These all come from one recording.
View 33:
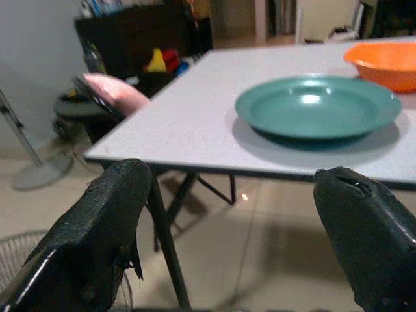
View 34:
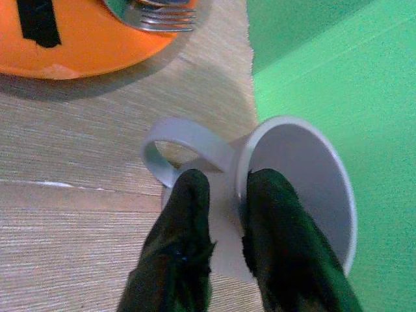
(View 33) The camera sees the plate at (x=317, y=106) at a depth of 451 mm.
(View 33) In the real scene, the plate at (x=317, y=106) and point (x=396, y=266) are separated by 431 mm, point to point.
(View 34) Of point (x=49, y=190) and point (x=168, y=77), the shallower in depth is point (x=49, y=190).
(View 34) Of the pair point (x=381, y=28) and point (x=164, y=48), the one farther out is point (x=164, y=48).
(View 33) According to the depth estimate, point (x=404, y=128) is 381 mm from the camera.
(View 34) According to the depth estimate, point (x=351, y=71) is 186 mm from the camera.
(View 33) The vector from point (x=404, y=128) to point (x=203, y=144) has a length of 297 mm.
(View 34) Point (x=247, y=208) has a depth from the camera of 86 mm.
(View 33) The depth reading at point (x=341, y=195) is 81 mm.
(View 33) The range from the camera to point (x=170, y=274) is 733 mm.
